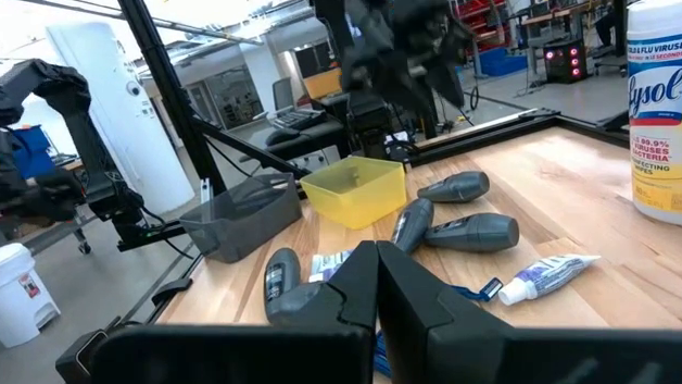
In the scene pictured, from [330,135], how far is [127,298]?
8.187 feet

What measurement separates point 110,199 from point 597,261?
889 mm

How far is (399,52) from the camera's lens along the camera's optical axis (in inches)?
15.75

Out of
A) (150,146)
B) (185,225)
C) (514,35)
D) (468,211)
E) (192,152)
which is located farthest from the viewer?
(514,35)

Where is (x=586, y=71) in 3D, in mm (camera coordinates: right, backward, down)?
(3282, -4652, -1608)

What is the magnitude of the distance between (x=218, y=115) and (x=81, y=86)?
4266 millimetres

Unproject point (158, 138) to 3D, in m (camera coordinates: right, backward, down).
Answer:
(-1.940, -3.720, -0.564)

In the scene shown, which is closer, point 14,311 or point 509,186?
point 509,186

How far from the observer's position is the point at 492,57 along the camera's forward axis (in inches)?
215.13

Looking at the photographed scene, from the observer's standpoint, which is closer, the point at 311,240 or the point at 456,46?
the point at 456,46

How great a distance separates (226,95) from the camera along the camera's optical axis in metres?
4.756

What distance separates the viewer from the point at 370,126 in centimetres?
71.2

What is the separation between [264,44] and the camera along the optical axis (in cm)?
477.1

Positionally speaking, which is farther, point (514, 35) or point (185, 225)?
point (514, 35)

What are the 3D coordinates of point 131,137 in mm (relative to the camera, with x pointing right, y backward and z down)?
(-2171, -3638, -563)

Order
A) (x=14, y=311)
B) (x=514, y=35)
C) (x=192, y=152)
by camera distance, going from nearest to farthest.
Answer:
(x=192, y=152), (x=14, y=311), (x=514, y=35)

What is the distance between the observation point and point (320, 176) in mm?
672

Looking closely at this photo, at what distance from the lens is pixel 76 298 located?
3.047 metres

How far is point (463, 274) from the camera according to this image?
0.380 metres

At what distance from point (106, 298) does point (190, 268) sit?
285.8cm

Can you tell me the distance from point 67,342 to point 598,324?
312.2 cm

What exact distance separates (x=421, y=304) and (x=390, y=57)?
0.372m

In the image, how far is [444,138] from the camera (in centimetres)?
80.8
